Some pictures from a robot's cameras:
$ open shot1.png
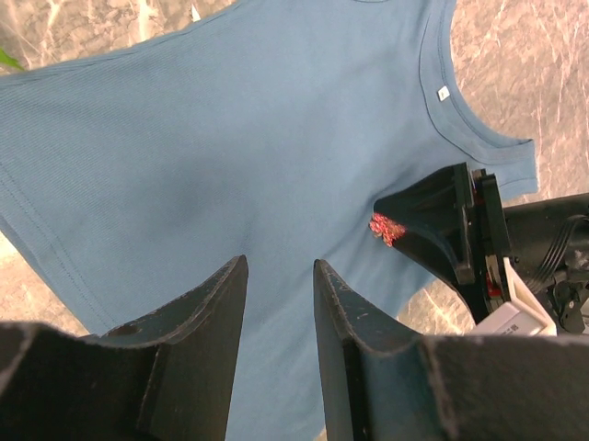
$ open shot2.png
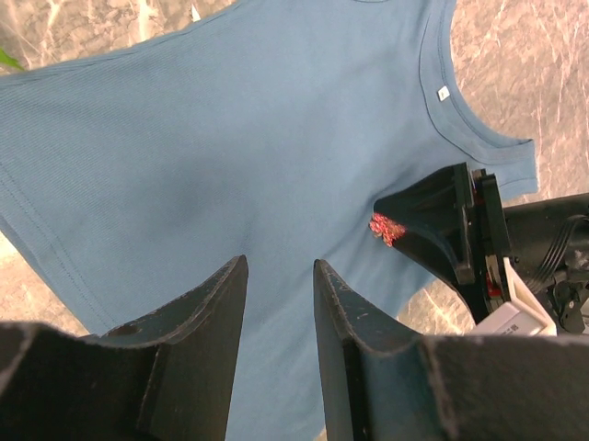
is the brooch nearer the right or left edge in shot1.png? right
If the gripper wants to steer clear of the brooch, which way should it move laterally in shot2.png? left
